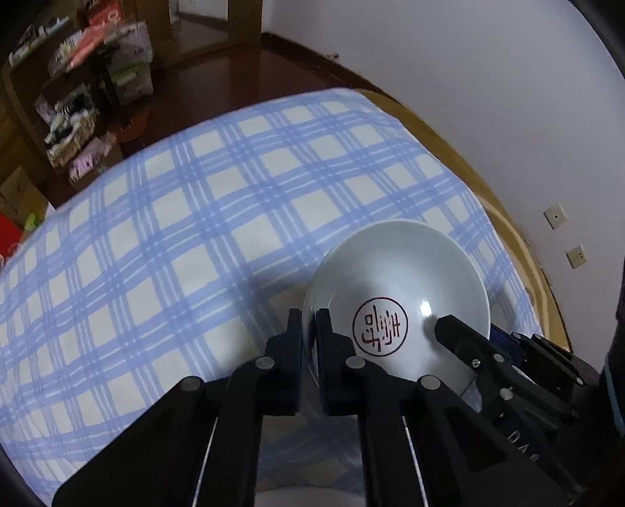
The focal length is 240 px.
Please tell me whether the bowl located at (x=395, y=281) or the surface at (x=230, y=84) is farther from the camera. the surface at (x=230, y=84)
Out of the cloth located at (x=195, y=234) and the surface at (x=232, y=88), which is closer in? the cloth located at (x=195, y=234)
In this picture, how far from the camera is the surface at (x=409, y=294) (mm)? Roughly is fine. about 154 mm
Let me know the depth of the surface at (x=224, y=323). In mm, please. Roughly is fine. about 146 mm
